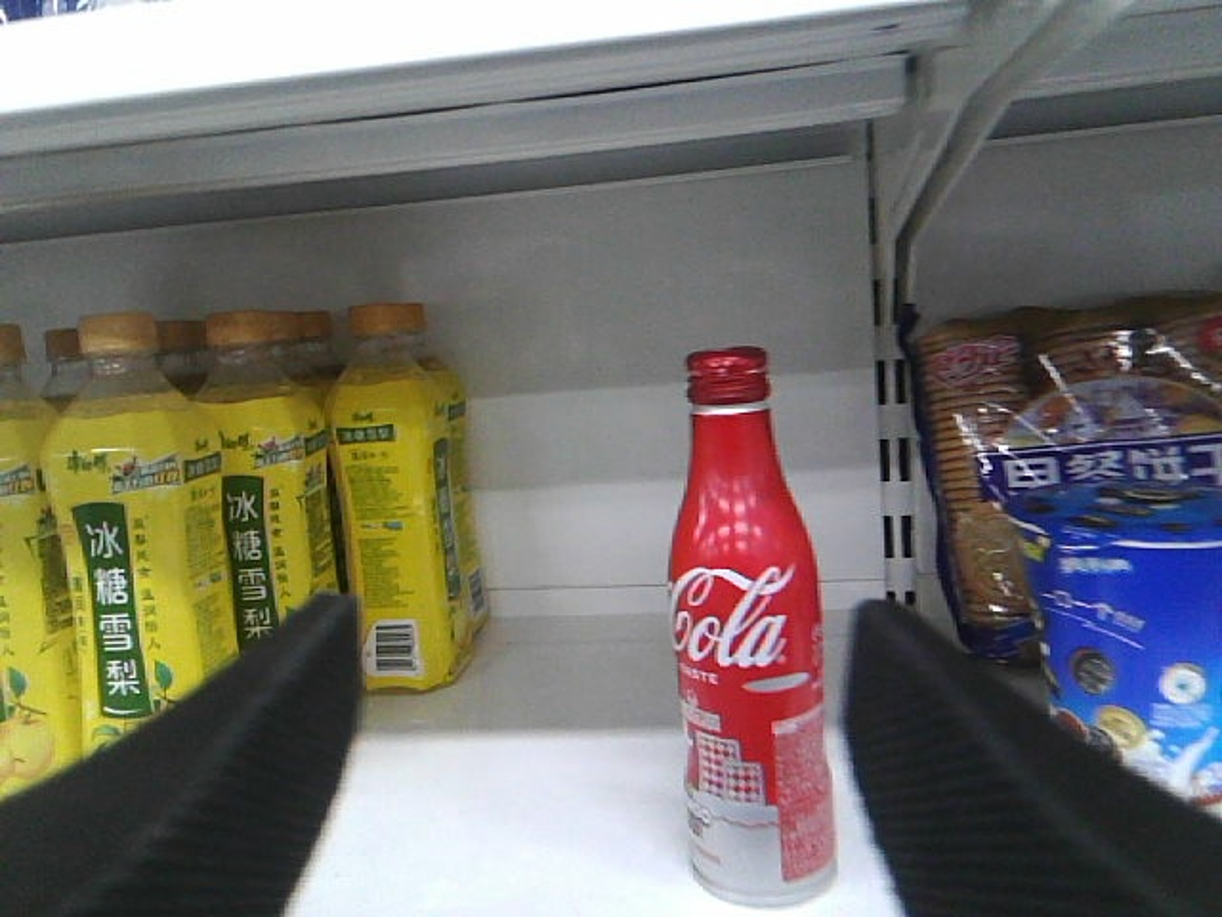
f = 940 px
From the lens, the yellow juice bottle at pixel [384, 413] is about 50.4 centimetres away.
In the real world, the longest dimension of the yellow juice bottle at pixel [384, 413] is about 21.3 centimetres.
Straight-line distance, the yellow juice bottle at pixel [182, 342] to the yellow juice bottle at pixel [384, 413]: 13.3 centimetres.
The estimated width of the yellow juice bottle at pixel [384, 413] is 5.8 centimetres.
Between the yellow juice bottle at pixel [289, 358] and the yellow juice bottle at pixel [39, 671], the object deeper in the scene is the yellow juice bottle at pixel [289, 358].
